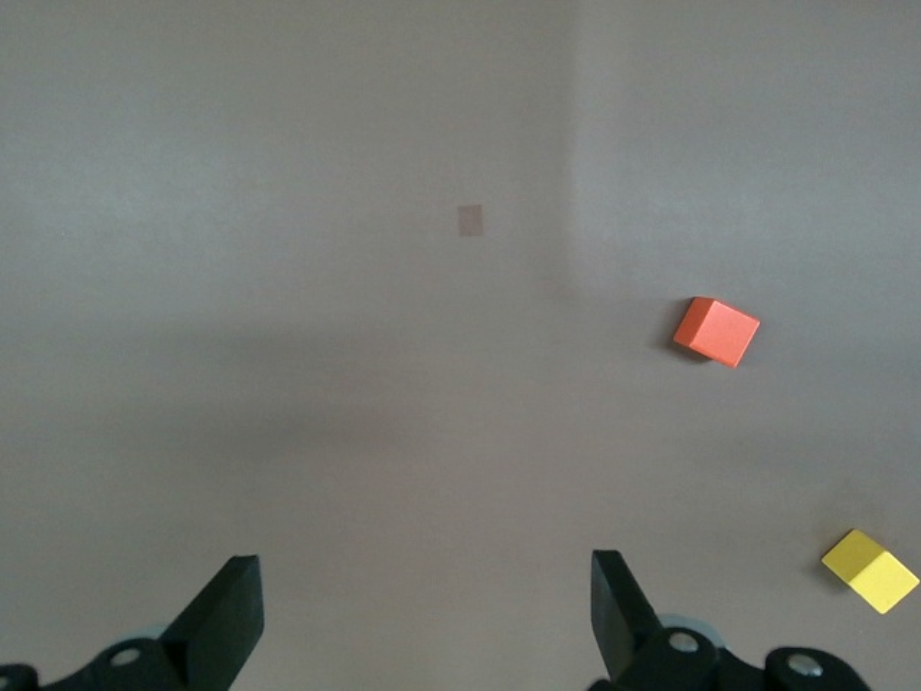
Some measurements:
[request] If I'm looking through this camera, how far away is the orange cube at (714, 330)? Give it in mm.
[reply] 513 mm.
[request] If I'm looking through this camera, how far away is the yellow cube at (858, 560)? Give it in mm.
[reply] 554 mm.
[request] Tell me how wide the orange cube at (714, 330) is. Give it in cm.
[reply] 6.2 cm.
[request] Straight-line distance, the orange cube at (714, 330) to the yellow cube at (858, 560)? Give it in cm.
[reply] 28.5 cm.
